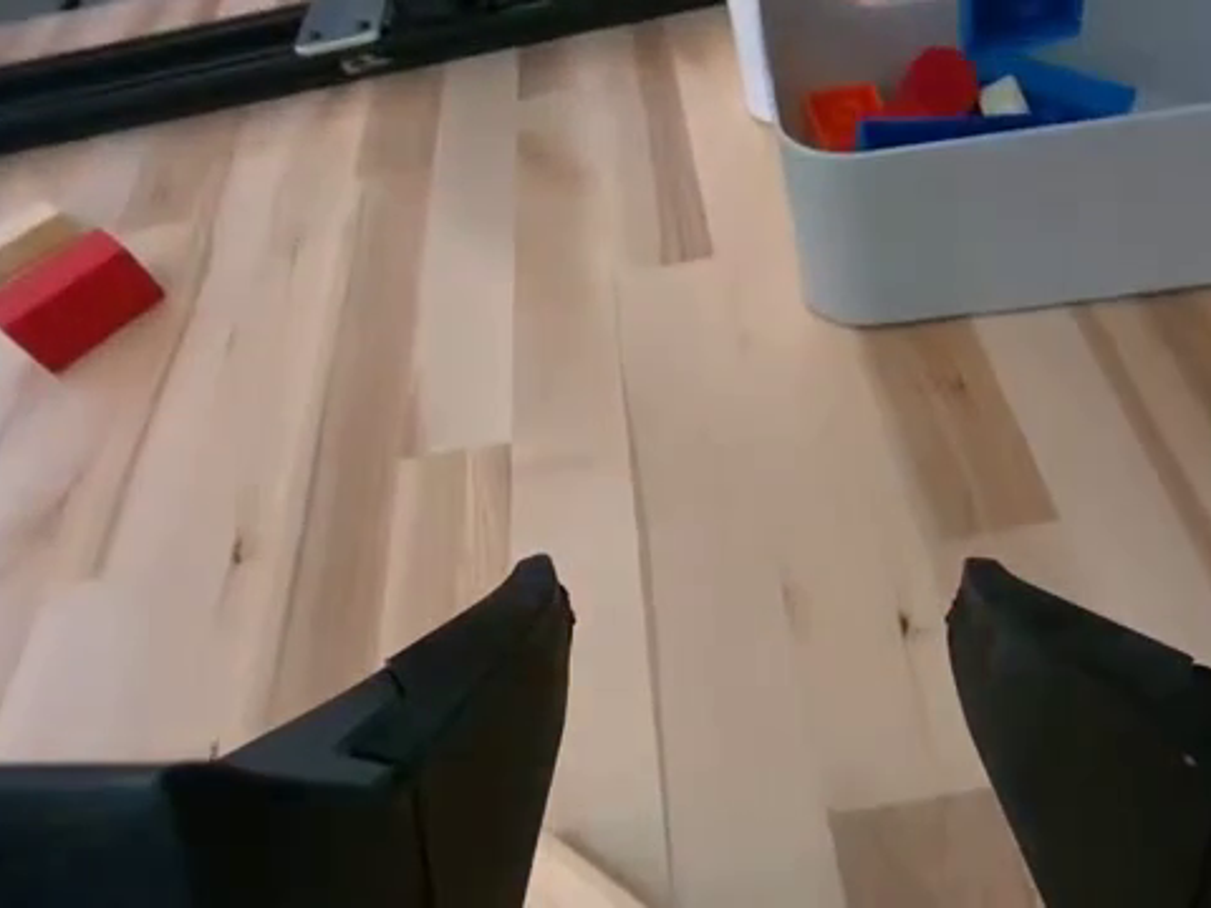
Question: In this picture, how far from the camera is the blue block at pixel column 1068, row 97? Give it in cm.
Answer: 32.0 cm

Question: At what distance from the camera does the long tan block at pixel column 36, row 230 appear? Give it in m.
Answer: 0.412 m

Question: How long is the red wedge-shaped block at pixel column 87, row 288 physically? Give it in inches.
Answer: 2.3 in

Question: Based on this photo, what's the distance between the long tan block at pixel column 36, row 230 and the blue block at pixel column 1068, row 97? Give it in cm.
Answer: 49.1 cm

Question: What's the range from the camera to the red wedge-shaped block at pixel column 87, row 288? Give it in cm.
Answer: 36.1 cm

